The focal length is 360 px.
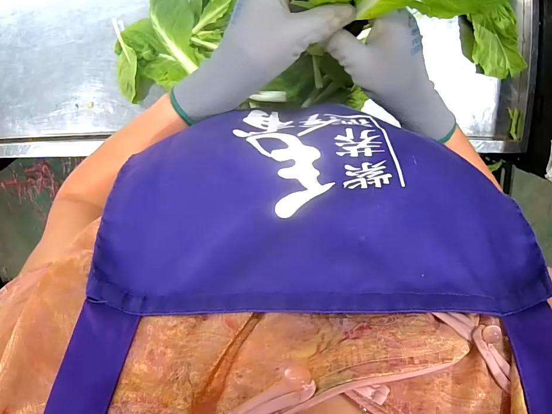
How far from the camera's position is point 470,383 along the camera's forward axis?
5.57 inches

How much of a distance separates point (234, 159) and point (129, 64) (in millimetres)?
270

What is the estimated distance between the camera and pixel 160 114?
293 mm

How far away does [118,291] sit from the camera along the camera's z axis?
16.6 centimetres

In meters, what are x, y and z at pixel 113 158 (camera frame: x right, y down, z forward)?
(-0.148, -0.041, 0.306)

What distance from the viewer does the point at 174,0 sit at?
365 millimetres

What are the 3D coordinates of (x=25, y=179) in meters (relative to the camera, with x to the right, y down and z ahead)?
(-1.064, -0.088, 1.274)

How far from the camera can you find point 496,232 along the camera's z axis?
18.7 cm

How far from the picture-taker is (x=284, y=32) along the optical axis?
0.25 metres

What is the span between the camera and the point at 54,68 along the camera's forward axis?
39.9 centimetres

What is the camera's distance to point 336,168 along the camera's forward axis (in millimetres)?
225

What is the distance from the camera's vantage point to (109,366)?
0.15 m

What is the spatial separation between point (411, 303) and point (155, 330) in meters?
0.12

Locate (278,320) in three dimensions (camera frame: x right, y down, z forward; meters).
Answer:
(0.001, 0.051, 0.157)

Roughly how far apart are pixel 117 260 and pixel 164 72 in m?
0.29
